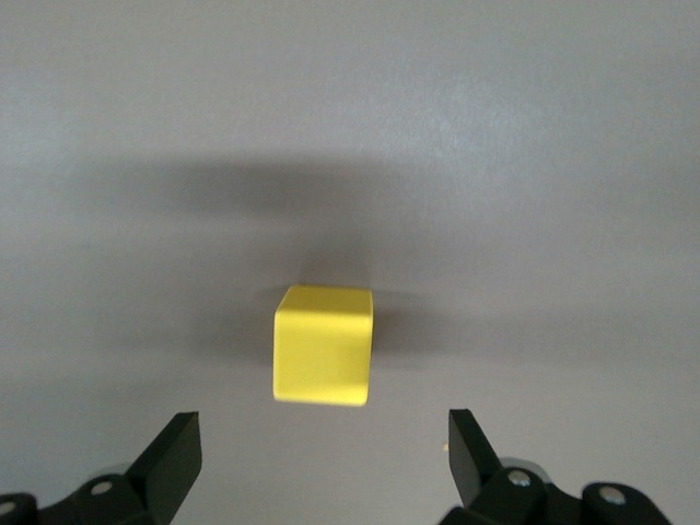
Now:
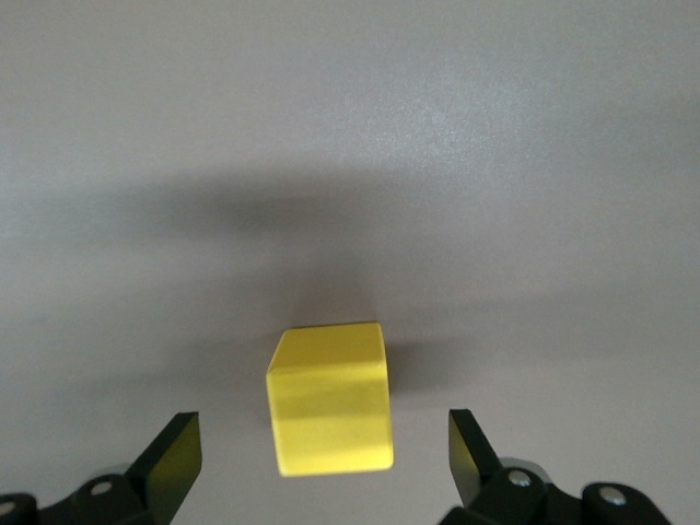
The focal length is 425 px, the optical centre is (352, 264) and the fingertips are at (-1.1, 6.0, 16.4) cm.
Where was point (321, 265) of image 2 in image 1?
[328, 235]
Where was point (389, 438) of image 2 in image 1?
[366, 380]
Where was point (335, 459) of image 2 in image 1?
[320, 391]
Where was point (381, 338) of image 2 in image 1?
[372, 301]
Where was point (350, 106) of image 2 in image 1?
[374, 106]
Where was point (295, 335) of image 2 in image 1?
[300, 290]
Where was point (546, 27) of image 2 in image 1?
[544, 65]
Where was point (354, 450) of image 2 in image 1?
[337, 386]
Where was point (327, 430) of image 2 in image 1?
[317, 367]
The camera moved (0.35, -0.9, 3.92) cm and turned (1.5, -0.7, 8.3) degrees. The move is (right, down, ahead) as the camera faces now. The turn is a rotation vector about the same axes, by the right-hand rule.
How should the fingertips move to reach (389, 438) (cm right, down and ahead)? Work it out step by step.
In image 1: (366, 380)
Lens distortion: small
Corrected for the turn = (366, 380) rotated by (-1.5, 0.7, -8.3) degrees = (389, 388)
Parallax in y = 388 - 438 = -50 px
Pixels from centre = 388 - 264 = 124 px
Depth = (focal length * move down - pixels from centre * move ahead) / parallax = (425 * (-0.9) - 124 * 3.92) / (-50) = (-382.5 - 486.08) / (-50) = -868.58 / (-50) = 17.4 cm
Right of the camera = (x - centre x) * depth / focal length = (389 - 352) * 17.4 / 425 = 1.5 cm
Down from the camera = (y - centre y) * depth / focal length = (438 - 264) * 17.4 / 425 = 7.1 cm
Offset = (right, down, depth) - fingertips = (1.5, 7.1, 17.4) - (-1.1, 6.0, 16.4) = (2.6, 1.1, 1.0) cm
Between the fingers? maybe
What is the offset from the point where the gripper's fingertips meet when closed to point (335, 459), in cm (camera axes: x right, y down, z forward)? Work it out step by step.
In image 1: (320, 391)
Lens distortion: small
Corrected for the turn = (320, 391) rotated by (-1.5, 0.7, -8.3) degrees = (345, 406)
Parallax in y = 406 - 459 = -53 px
Pixels from centre = 406 - 264 = 142 px
Depth = (focal length * move down - pixels from centre * move ahead) / parallax = (425 * (-0.9) - 142 * 3.92) / (-53) = (-382.5 - 556.64) / (-53) = -939.14 / (-53) = 17.7 cm
Right of the camera = (x - centre x) * depth / focal length = (335 - 352) * 17.7 / 425 = -0.7 cm
Down from the camera = (y - centre y) * depth / focal length = (459 - 264) * 17.7 / 425 = 8.1 cm
Offset = (right, down, depth) - fingertips = (-0.7, 8.1, 17.7) - (-1.1, 6.0, 16.4) = (0.4, 2.1, 1.3) cm
Between the fingers? no
